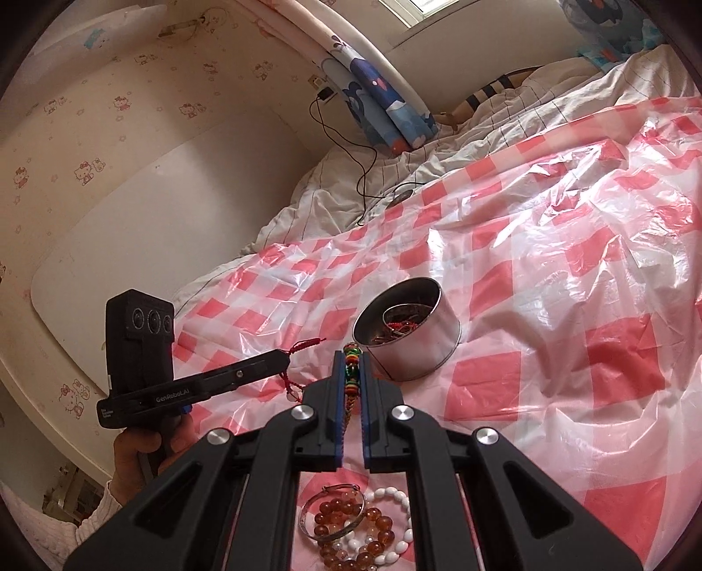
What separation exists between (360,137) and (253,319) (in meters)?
0.830

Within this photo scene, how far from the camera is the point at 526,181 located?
0.310 meters

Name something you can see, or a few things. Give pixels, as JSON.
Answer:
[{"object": "white bead bracelet", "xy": [398, 497]}, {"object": "black cable", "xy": [360, 176]}, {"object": "silver bangle", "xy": [316, 514]}]

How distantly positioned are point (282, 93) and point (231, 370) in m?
1.361

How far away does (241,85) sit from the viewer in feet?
3.279

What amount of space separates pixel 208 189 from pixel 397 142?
0.698 m

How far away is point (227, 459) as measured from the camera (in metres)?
0.059

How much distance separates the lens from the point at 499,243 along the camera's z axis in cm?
28.0

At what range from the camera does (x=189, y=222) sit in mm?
789

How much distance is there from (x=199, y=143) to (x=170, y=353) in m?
1.007

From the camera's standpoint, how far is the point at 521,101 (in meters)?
0.485

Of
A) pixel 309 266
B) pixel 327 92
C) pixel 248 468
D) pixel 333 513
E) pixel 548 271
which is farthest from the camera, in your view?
pixel 327 92

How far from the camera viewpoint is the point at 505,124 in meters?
0.520

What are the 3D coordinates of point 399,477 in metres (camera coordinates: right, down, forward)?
(0.036, 0.138, 0.169)

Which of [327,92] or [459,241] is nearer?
[459,241]

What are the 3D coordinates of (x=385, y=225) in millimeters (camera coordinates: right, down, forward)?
(73, -153, 577)

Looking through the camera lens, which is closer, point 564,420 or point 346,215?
point 564,420

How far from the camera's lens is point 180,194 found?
77.3cm
